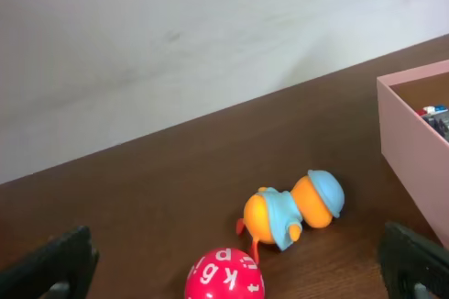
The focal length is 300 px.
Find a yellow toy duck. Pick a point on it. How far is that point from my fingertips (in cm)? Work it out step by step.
Where the fingertips would meet: pixel (236, 240), depth: about 9.5 cm
Yellow toy duck: pixel (276, 210), depth: about 28.5 cm
Ahead = object depth - fingertip depth = 28.5 - 9.5 = 19.0 cm
Right of the fingertips: about 3.6 cm
Down from the fingertips: about 3.9 cm
Distance = sqrt(ahead^2 + right^2 + down^2) = sqrt(19.0^2 + 3.6^2 + 3.9^2) = 19.7 cm
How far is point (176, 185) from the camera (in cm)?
44.1
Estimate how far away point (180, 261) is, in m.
0.32
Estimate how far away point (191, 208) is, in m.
0.39
